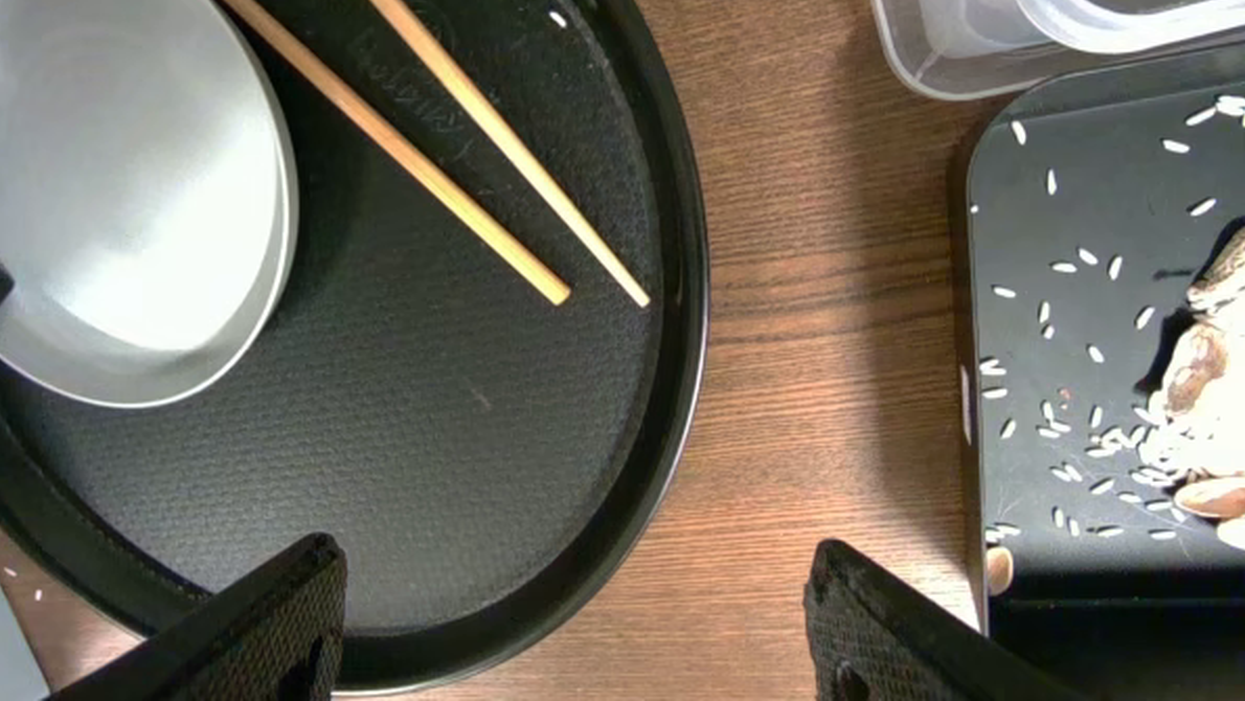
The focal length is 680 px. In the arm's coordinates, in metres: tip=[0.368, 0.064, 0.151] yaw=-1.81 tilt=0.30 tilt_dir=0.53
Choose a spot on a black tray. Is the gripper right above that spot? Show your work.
Black tray: pixel (444, 419)
Where the gripper would land: (664, 335)
Gap right in the image ≈ -0.087 m
Gap up in the image ≈ -0.041 m
Image right, in the arm's axes = (cos(yaw), sin(yaw)) = (cos(-1.81), sin(-1.81)) = (-0.237, -0.972)
Image up, in the arm's axes = (-sin(yaw), cos(yaw)) = (0.972, -0.237)
Move = gap right * image right + gap up * image up = -0.087 * (-0.237, -0.972) + (-0.041) * (0.972, -0.237) = (-0.019, 0.094) m
Target = tip + move = (0.368, 0.064) + (-0.019, 0.094) = (0.349, 0.158) m
Distance to move = sqrt((-0.019)^2 + 0.094^2) = 0.096 m
Lined up (within 0.02 m)? 0.096 >= 0.02, so no
